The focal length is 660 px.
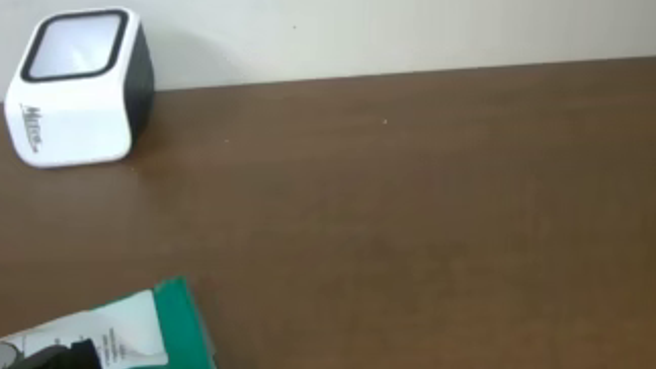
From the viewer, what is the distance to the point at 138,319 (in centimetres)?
35.6

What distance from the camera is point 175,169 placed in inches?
20.48

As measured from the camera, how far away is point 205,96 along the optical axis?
632 mm

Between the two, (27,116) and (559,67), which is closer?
(27,116)

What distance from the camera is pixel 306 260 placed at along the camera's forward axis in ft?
1.325

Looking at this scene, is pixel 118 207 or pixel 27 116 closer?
pixel 118 207

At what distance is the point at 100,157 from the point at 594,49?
0.443 m

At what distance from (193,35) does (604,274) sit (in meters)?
0.430

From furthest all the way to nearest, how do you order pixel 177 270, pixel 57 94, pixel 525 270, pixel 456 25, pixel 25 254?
pixel 456 25 → pixel 57 94 → pixel 25 254 → pixel 177 270 → pixel 525 270

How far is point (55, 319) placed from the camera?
0.390 metres

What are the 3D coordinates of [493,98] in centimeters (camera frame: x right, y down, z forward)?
(14.4, -7.5, 55.5)

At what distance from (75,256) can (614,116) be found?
15.96 inches

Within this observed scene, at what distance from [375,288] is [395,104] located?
23.8 centimetres

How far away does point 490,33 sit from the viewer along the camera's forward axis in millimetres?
591

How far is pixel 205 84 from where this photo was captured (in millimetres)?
649

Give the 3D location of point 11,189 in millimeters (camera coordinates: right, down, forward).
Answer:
(-237, 3, 528)

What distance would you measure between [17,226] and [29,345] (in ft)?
0.514

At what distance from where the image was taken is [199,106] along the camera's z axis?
24.25 inches

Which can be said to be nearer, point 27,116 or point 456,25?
point 27,116

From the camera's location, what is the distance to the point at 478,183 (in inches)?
17.60

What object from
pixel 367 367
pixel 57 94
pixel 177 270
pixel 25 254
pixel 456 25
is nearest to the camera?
pixel 367 367

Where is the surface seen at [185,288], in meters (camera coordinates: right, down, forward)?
(-0.076, 0.056, 0.374)

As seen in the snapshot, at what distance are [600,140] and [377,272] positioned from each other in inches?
8.39
